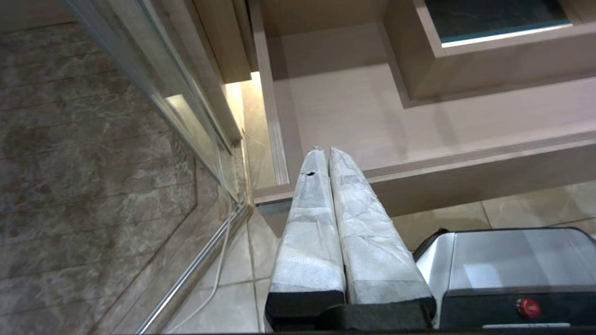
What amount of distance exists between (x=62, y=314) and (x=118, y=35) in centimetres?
65.1

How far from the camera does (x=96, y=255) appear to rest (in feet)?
2.234

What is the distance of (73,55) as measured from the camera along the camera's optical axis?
91.2 centimetres

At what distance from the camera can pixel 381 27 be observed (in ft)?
2.045

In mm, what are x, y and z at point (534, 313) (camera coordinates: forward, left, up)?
(442, -343, -212)

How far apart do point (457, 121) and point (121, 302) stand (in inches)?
29.95

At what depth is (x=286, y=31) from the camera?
61.8cm

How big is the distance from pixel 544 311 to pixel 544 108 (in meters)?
0.354

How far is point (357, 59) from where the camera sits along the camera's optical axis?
60.7cm

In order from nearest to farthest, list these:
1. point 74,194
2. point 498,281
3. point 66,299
point 498,281, point 66,299, point 74,194

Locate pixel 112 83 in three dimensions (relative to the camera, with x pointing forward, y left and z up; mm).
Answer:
(879, 531, 240)

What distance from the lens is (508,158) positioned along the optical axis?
1.102 ft

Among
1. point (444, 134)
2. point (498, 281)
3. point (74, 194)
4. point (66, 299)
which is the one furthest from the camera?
point (74, 194)

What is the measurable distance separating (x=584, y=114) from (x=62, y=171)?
1144 millimetres

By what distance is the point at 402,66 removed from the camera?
1.897 ft

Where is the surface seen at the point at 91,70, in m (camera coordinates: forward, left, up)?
(0.895, 0.601, 0.282)

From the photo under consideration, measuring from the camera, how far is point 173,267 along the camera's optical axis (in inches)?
26.37

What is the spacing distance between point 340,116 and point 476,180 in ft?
0.829

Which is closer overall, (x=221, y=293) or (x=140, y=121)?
(x=221, y=293)

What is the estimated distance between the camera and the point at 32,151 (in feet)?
2.620

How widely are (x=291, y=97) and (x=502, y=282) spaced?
458mm

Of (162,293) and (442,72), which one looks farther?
(162,293)
